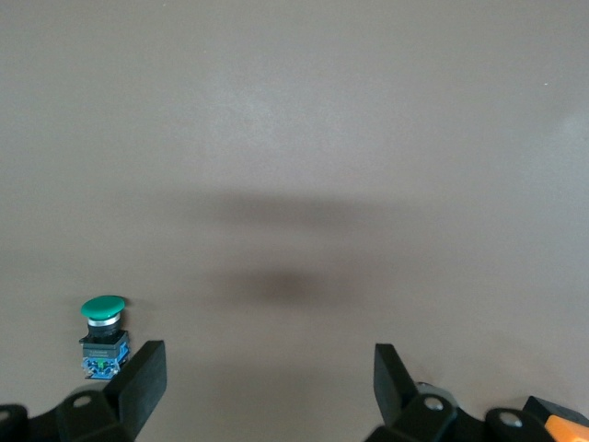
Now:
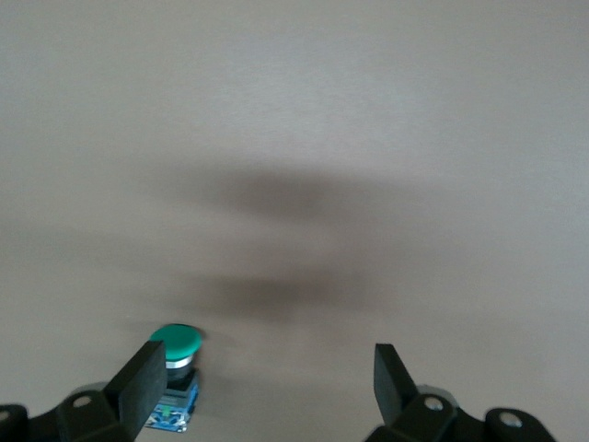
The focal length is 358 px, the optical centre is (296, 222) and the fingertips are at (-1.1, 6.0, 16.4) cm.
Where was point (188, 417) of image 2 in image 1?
[119, 368]
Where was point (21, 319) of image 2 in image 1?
out of view
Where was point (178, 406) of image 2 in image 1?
[109, 357]
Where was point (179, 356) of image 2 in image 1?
[105, 317]
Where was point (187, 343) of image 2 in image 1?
[110, 307]
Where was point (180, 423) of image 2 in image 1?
[113, 372]
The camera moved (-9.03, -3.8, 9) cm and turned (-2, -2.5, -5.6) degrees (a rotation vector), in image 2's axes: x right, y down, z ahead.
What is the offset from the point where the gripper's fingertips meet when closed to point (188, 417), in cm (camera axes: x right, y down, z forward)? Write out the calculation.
Match in image 1: (119, 368)
Lens distortion: small
Without the rotation = (119, 368) rotated by (2, 2.5, 5.6) degrees = (128, 334)
Disparity in y = 334 - 417 = -83 px
Pixels from centre = 334 - 222 = 112 px
Depth = (focal length · move down - pixels from centre · move ahead) / disparity = (358 · (-3.8) - 112 · 9) / (-83) = (-1360.4 - 1008) / (-83) = -2368.4 / (-83) = 28.5 cm
Right of the camera ≈ -8.8 cm
Down from the camera ≈ 15.7 cm
Offset = (right, down, depth) - fingertips = (-8.8, 15.7, 28.5) - (-1.1, 6.0, 16.4) = (-7.7, 9.7, 12.1) cm
Would closing now pinch that exact spot? no
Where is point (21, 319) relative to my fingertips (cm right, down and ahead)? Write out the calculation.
Match in image 1: out of view, so can't triangulate
Depth by eye ≈ 29.3 cm
Right of the camera ≈ -22.9 cm
Down from the camera ≈ 8.0 cm
Offset = (right, down, depth) - fingertips = (-22.9, 8.0, 29.3) - (-1.1, 6.0, 16.4) = (-21.8, 2.0, 12.9) cm
Would closing now pinch that exact spot? no
